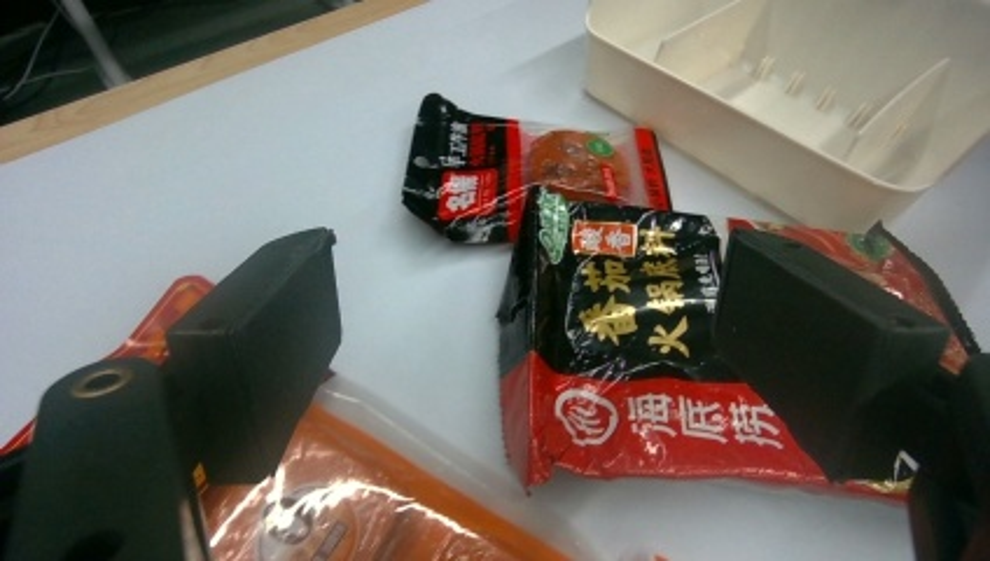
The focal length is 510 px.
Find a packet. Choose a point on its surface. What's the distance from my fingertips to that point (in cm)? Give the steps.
Where the fingertips would meet: at (517, 259), depth ≈ 10.8 cm
Packet: at (482, 157), depth ≈ 30.9 cm
Forward = object depth − fingertip depth = 30.9 − 10.8 = 20.1 cm
Right of the fingertips ≈ -1.2 cm
Down from the fingertips ≈ -7.0 cm
Straight-line distance = √(forward² + right² + down²) = √(20.1² + (-1.2)² + (-7.0)²) = 21.3 cm
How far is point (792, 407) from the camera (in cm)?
8.4
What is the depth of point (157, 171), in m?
0.305
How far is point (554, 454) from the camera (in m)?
0.183
